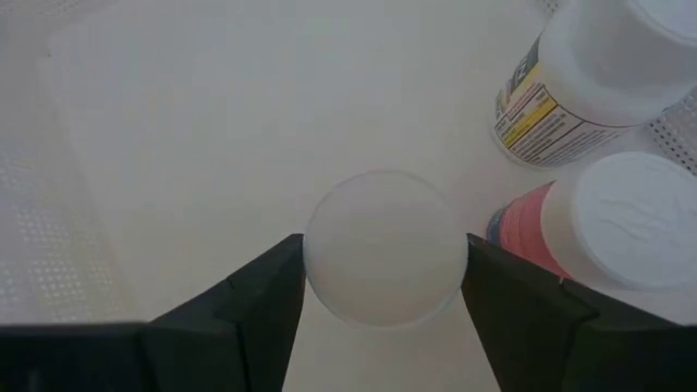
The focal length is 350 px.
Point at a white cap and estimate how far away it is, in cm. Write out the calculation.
Position in the image: (386, 241)
Edge pixels: (304, 249), (466, 249)
Apparent span = 466 − 304 = 162 px
Physical span ≈ 4.4 cm
Depth = focal length × physical span ÷ apparent span = 350 × 4.4 ÷ 162 = 9.5 cm
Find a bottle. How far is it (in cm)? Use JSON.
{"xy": [606, 70], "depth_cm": 10.6}
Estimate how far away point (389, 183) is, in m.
0.099
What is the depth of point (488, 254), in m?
0.090
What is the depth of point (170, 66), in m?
0.185
